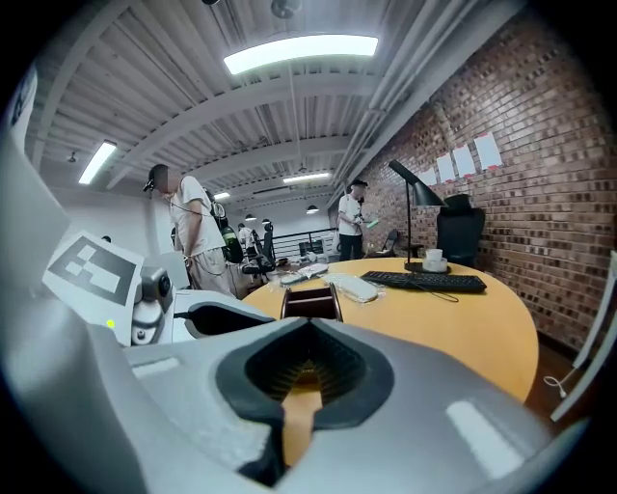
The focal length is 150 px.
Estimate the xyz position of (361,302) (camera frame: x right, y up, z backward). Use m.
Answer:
(0.161, -0.179, -0.430)

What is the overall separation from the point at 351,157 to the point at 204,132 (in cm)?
318.7

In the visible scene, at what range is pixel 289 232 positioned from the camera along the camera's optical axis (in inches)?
191.84

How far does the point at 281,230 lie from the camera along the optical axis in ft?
15.977

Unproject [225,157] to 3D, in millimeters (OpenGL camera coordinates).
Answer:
(-1985, 2055, -2817)

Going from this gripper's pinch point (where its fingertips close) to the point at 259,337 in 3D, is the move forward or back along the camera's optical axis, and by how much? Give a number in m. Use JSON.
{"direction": "back", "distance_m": 0.033}

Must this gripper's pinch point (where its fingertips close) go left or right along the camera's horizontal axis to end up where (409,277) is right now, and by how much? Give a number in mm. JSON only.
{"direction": "right", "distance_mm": 377}

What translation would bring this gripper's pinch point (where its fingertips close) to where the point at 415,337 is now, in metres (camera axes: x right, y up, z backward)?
(0.227, -0.139, -0.131)

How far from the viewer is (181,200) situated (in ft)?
2.809

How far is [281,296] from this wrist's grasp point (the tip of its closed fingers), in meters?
0.500

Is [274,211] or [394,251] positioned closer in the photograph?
[394,251]

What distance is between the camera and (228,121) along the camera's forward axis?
5.896ft

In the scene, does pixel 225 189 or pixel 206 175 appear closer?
pixel 206 175

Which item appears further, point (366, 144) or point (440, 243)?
point (366, 144)

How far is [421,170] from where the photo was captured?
62.77 inches

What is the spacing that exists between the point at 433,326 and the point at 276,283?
668mm

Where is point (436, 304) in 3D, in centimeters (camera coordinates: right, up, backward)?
(35.4, -16.5, -31.7)

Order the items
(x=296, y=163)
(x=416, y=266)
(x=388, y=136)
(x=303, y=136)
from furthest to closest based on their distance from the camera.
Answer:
(x=296, y=163) > (x=303, y=136) > (x=388, y=136) > (x=416, y=266)

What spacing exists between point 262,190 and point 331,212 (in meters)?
2.438

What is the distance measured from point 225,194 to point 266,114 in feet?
9.947

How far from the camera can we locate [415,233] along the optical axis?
2.026 meters

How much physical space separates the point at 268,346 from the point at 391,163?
793 mm

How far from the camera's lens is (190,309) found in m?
0.111

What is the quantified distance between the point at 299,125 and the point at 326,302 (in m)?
3.209

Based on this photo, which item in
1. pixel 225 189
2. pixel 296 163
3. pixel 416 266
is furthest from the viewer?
pixel 225 189

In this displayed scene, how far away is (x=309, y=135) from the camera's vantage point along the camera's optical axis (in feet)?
8.926

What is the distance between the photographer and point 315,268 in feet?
2.584
